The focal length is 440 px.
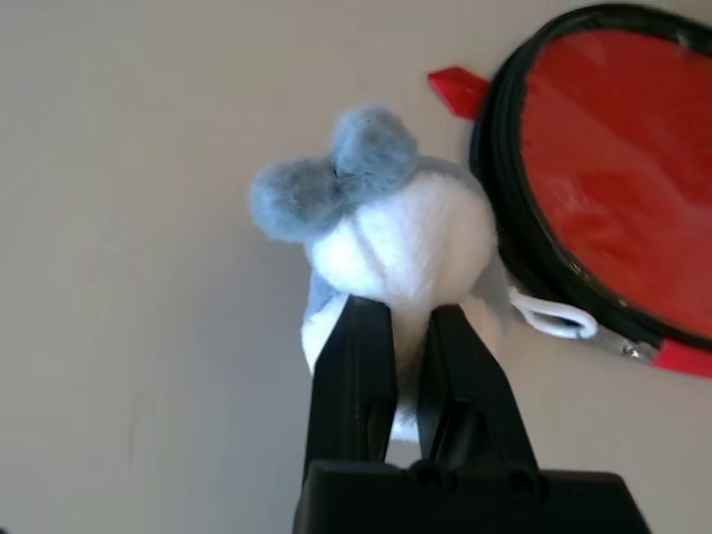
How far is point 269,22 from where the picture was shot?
214 millimetres

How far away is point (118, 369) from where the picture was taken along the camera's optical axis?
6.55 inches

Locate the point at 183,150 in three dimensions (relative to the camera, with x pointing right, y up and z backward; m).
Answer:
(-0.076, 0.053, -0.193)

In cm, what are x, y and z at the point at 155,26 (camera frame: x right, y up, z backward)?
(-9.8, 11.9, -21.2)

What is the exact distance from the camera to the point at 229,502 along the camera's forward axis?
0.512 ft

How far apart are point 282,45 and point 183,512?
0.204m

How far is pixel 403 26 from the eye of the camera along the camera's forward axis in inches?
8.57

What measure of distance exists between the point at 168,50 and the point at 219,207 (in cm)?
8.8

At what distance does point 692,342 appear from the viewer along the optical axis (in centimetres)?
18.0

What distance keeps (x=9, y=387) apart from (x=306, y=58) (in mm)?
186

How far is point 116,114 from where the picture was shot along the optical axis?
0.652 ft

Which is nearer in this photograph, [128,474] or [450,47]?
[128,474]

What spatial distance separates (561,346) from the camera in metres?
0.190

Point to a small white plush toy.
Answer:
[389, 233]

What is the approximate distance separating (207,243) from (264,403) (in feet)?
0.226

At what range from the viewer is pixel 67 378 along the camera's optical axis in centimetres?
16.4
